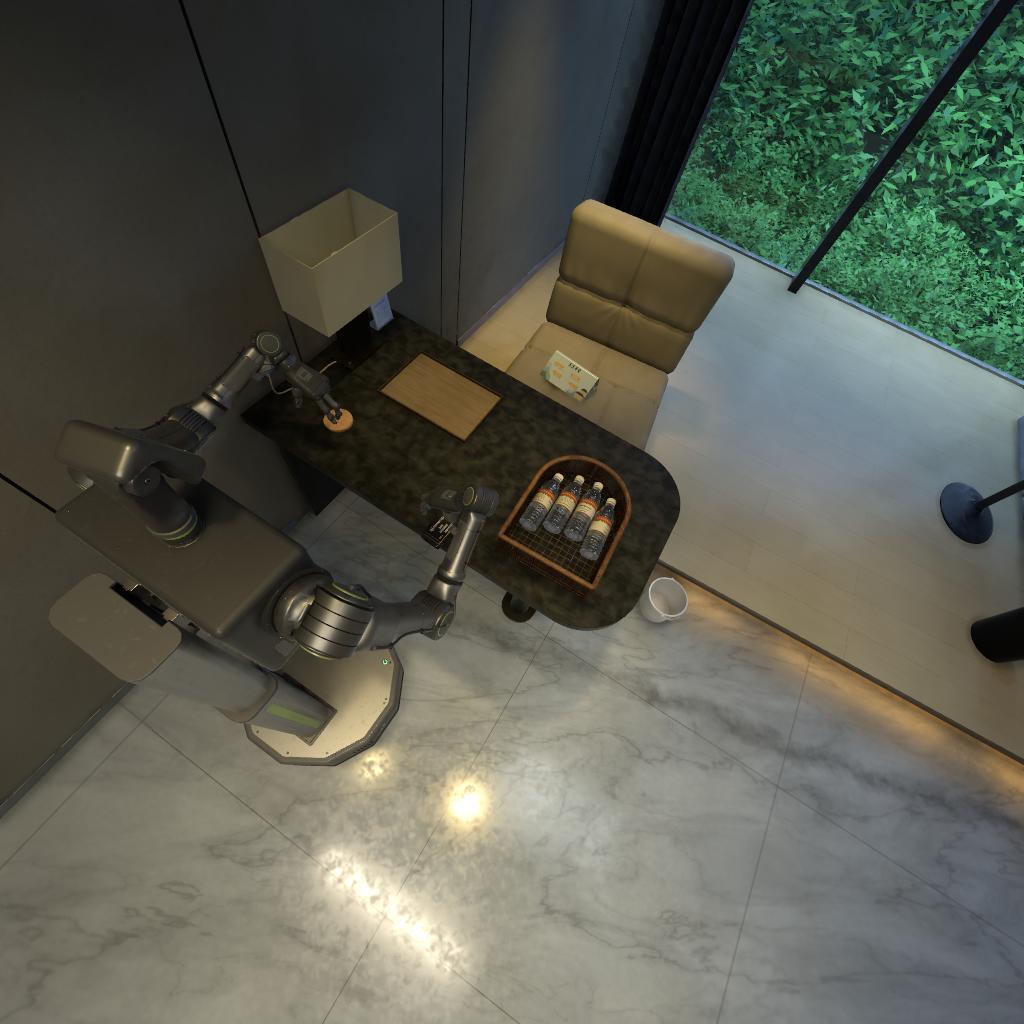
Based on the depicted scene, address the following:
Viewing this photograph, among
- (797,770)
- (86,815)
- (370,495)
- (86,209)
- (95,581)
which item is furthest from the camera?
(797,770)

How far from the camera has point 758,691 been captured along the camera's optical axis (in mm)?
2260

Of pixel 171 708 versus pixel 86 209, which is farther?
pixel 171 708

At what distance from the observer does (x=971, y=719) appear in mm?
2184

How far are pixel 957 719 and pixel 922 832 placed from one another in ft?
1.74

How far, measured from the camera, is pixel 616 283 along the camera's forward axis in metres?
2.27

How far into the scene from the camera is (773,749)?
7.027ft

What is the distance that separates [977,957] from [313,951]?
257.1 centimetres

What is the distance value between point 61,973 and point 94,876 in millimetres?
250

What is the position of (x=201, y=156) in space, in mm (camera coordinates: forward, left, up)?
(1112, 738, 845)

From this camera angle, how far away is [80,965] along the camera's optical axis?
152.1 cm

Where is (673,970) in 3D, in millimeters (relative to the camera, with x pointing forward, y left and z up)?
(1721, -594, -1686)

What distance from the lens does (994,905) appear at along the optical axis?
1966 mm

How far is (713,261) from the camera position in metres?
2.09

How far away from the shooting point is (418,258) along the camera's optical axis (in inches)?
80.83

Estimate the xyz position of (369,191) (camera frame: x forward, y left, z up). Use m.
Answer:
(1.613, 0.491, 1.105)

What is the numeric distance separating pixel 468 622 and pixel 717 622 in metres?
1.27

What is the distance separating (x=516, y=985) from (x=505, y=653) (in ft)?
3.74

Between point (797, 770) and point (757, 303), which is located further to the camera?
point (757, 303)

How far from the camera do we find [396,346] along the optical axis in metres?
1.89

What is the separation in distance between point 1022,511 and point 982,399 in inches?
37.55

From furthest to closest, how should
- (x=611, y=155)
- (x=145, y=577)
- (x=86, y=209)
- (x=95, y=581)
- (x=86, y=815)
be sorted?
(x=611, y=155) > (x=86, y=815) > (x=86, y=209) > (x=95, y=581) > (x=145, y=577)
